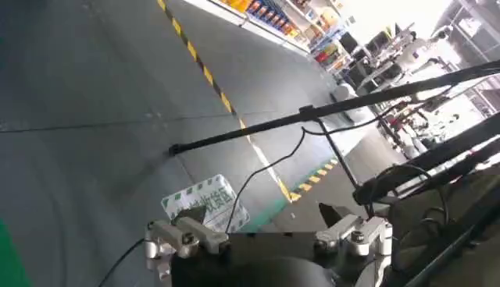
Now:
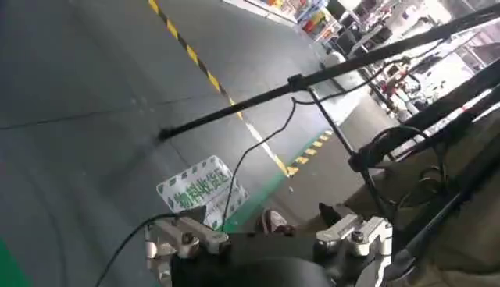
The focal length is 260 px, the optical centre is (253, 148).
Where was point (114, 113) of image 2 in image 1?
[129, 125]
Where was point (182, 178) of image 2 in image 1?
[187, 193]
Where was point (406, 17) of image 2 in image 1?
[416, 57]
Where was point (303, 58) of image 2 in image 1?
[314, 87]
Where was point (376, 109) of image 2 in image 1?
[383, 143]
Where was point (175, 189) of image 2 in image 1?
[179, 204]
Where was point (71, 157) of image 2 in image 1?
[84, 164]
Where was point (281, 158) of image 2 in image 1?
[285, 183]
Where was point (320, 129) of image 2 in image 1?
[326, 158]
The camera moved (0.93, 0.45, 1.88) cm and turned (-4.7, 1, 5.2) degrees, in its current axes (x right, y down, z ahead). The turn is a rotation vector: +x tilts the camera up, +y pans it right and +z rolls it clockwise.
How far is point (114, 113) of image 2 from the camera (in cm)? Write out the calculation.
In image 1: (129, 125)
Lens distortion: small
Corrected for the turn = (129, 125) rotated by (4.7, -1, -5.2) degrees = (120, 115)
Disparity in x = 120 − 114 = 6 px, too small to triangulate
Depth ≈ 79.3 cm
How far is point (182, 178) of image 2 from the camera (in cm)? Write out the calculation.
In image 1: (187, 193)
Lens distortion: small
Corrected for the turn = (187, 193) rotated by (4.7, -1, -5.2) degrees = (186, 177)
Disparity in x = 186 − 182 = 4 px, too small to triangulate
Depth ≈ 82.3 cm
